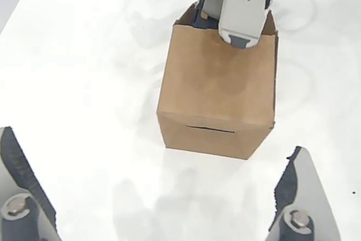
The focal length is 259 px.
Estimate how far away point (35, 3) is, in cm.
34.3
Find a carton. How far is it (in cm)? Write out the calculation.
Position in the image: (217, 90)
Opposite edges: (163, 75), (275, 88)
Size in the image = √((275 − 163)² + (88 − 75)²) = 113 px
Real size ≈ 8.0 cm
Distance from the camera = focal length × real size ÷ size in the image = 259 × 8.0 ÷ 113 = 18.3 cm
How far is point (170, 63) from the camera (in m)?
0.194
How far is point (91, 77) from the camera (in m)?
0.294
